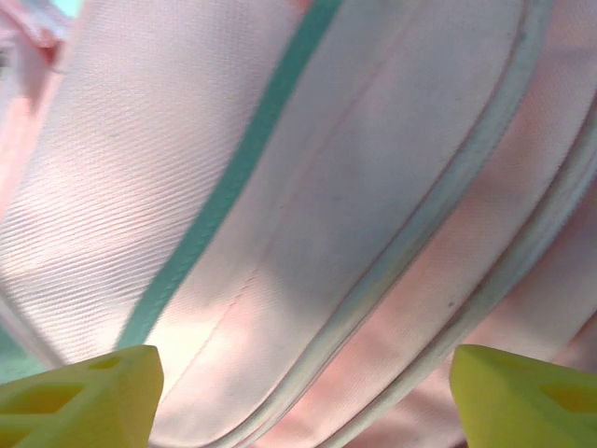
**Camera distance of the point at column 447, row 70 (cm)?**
9.5 centimeters.

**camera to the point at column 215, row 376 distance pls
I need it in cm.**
12.5 centimeters.

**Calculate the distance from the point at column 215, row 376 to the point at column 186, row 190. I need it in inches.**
2.5 inches.

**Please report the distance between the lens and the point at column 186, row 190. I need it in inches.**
4.8 inches.

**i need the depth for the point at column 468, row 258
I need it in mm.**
102 millimeters.

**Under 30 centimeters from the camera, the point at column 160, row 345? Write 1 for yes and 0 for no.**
1

